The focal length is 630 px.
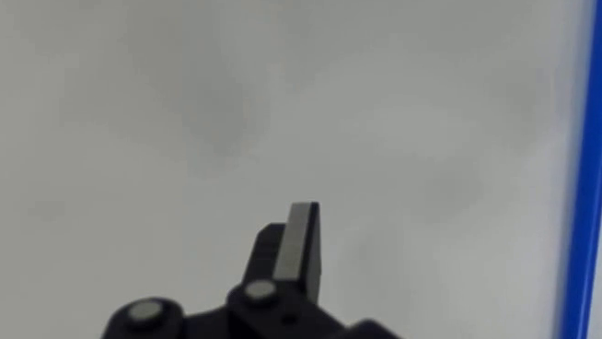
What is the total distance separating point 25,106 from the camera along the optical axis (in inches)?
7.25

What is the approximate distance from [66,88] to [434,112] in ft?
0.339

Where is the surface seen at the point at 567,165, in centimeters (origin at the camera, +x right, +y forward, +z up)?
(8.0, 18.3, 0.1)

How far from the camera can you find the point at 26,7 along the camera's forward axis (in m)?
0.174

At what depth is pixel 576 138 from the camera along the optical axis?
180mm

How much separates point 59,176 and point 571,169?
15.1 cm

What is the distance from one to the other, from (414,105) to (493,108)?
23 mm

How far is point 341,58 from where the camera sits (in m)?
0.175

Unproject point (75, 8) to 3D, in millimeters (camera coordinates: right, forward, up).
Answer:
(-60, 174, 43)

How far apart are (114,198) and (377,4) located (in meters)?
0.095

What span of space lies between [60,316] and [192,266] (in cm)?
4.5

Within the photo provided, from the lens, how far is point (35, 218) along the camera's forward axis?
19.6 cm

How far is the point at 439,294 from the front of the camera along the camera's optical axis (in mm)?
200

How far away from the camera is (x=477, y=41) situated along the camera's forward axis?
0.561ft

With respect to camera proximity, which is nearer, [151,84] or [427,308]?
[151,84]

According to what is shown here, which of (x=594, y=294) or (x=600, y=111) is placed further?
(x=594, y=294)

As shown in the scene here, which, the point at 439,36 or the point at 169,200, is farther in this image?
the point at 169,200

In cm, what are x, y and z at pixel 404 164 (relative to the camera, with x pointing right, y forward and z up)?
(3.1, 18.5, 0.2)

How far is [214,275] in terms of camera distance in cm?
20.1

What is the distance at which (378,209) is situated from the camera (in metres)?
0.190
